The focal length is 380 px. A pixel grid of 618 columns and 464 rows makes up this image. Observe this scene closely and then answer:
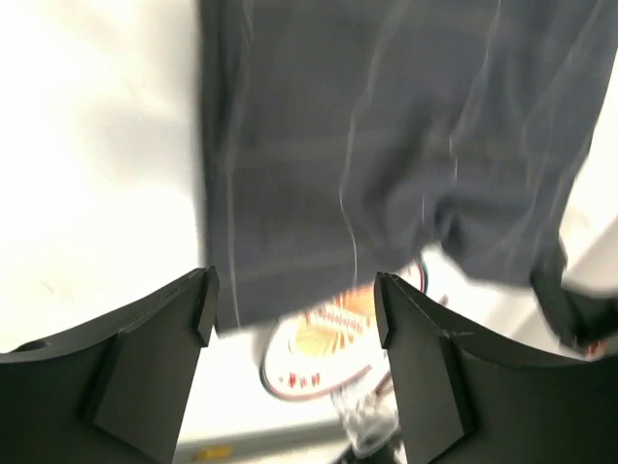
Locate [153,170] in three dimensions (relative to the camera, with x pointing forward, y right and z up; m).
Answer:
(0.215, -0.088, 0.035)

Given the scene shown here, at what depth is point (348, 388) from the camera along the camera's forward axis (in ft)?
1.669

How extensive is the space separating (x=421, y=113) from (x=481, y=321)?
458 mm

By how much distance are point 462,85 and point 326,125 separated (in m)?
0.123

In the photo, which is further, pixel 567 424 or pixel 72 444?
pixel 72 444

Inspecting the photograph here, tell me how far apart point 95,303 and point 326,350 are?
0.835 ft

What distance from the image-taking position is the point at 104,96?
0.183m

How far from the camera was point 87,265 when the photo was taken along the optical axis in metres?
0.226

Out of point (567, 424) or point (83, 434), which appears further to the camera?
point (83, 434)

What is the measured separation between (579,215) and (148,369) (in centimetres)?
68.7

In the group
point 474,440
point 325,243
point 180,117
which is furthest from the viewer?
point 325,243

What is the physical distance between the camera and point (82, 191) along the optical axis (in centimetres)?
20.2

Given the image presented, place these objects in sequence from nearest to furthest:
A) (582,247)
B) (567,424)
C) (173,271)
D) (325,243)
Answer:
(567,424) → (173,271) → (325,243) → (582,247)

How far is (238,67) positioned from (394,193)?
17.4cm

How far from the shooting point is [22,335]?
22.9 centimetres

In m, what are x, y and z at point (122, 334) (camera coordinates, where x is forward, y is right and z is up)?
(0.084, -0.041, -0.023)

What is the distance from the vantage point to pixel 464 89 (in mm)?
300

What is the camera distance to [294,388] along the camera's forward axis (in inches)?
16.02

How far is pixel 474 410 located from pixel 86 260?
0.742 ft

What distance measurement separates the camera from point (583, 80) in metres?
0.373

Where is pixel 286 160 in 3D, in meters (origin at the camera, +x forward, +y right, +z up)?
(0.255, -0.015, 0.048)

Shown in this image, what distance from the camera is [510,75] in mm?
316

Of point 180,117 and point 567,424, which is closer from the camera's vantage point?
point 567,424
